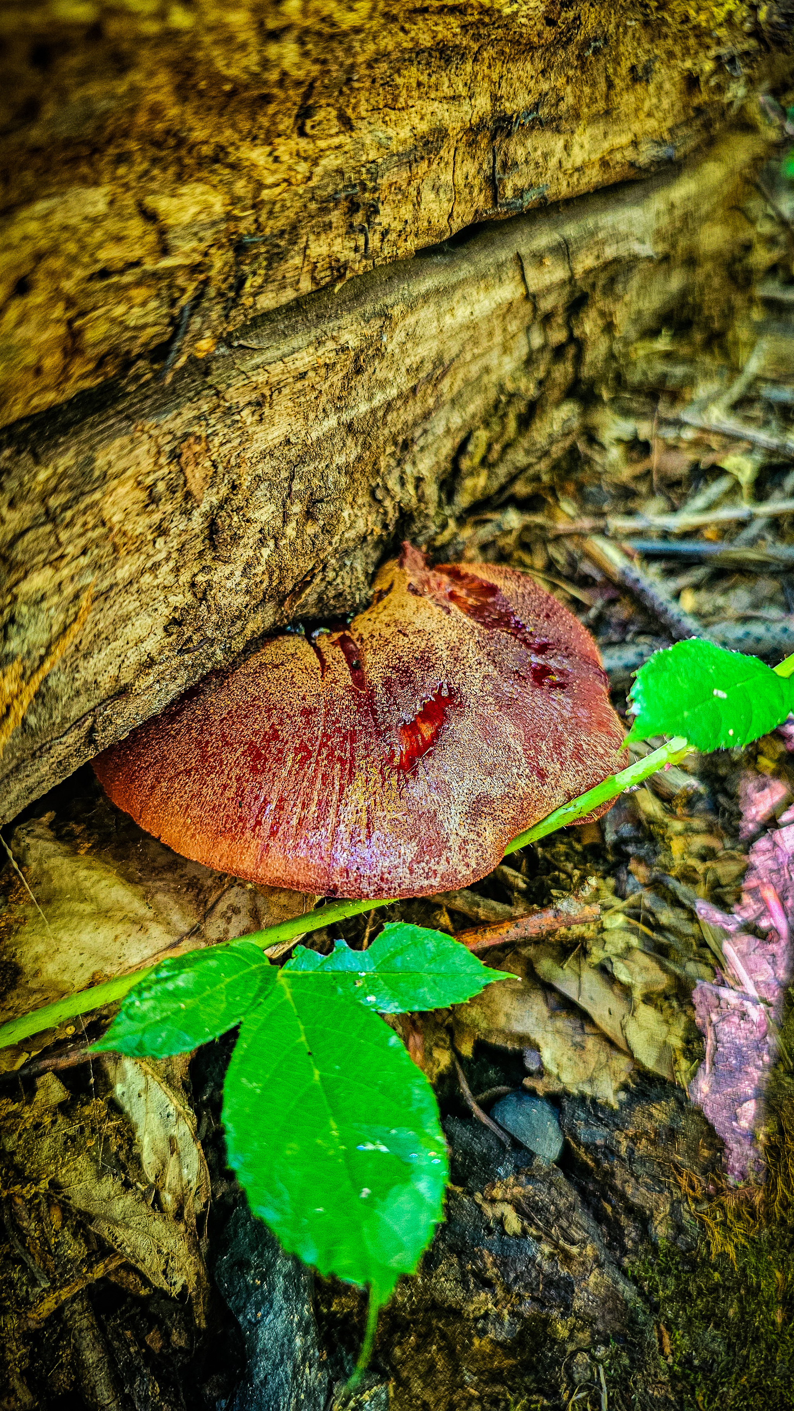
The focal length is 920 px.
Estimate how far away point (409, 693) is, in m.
0.23
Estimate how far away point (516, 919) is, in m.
0.25
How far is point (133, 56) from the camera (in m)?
0.14
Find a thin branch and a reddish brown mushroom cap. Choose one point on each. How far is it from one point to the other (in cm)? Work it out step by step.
Thin branch: pixel (478, 1108), depth ≈ 22.9 cm
Reddish brown mushroom cap: pixel (382, 740), depth ≈ 21.8 cm
Offset across the image ≈ 9.5 cm
Depth offset = 22.9 - 21.8 = 1.1 cm
Straight-line distance = √(offset across the image² + depth offset²) = √(9.5² + 1.1²) = 9.6 cm
